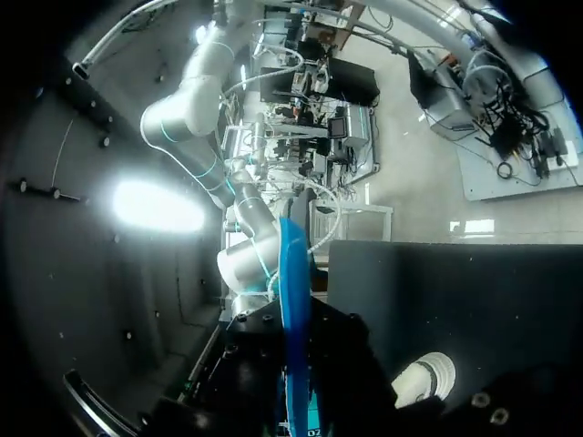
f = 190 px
[request] How far from the camera would you say the surface at column 211, row 177 is, in cm? Roughly is fine.
[reply] 51 cm
[request] What depth does the camera see the surface at column 414, row 176 at, in cm? Roughly is fine.
[reply] 114 cm
[request] Along the viewing direction, how far away is the surface at column 344, row 77, in cm? Roughly is fine.
[reply] 141 cm
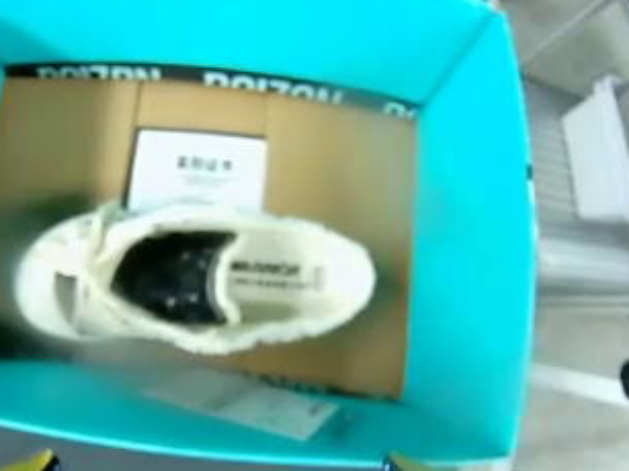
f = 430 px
[request] How far from the camera would you say the box at column 185, row 281 is, in cm? Roughly is fine.
[reply] 25 cm
[request] What depth does the camera see the surface at column 162, row 259 at, in cm? Roughly is fine.
[reply] 27 cm
[request] Along the viewing direction, how far away is the surface at column 123, row 134, in cm? Roughly is fine.
[reply] 33 cm
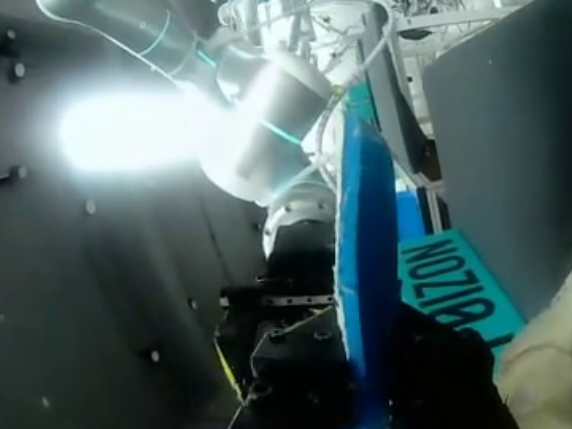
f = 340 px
[request] How far from the camera would you say the blue underside at column 363, row 245 is, in cm? Roughly is fine.
[reply] 8 cm
[request] What depth does the camera see the surface at column 258, row 96 at, in cm? Roughly is fine.
[reply] 36 cm
[request] Along the viewing direction, how far away is the surface at column 561, row 266, in cm? Roughly is fine.
[reply] 23 cm
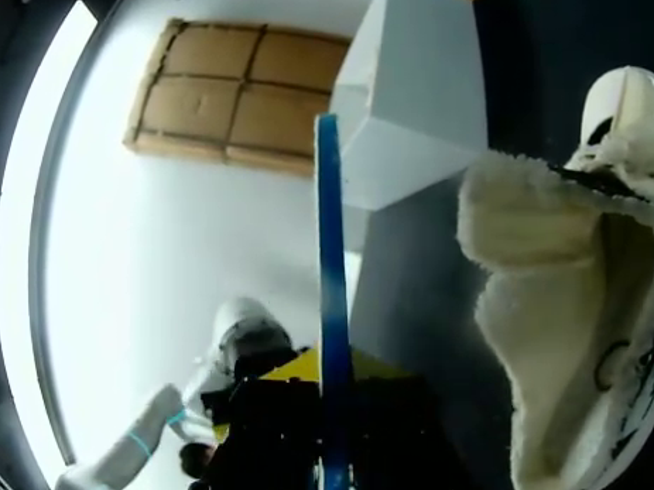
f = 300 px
[request] How far from the camera would you say the blue-edged insole at column 331, row 333 is, in cm? Roughly is fine.
[reply] 9 cm
[request] What depth does the camera see the surface at column 472, row 280 at, in cm? Roughly is fine.
[reply] 28 cm
[request] Along the viewing direction, how far away is the surface at column 136, row 154, in cm? Roughly is fine.
[reply] 136 cm
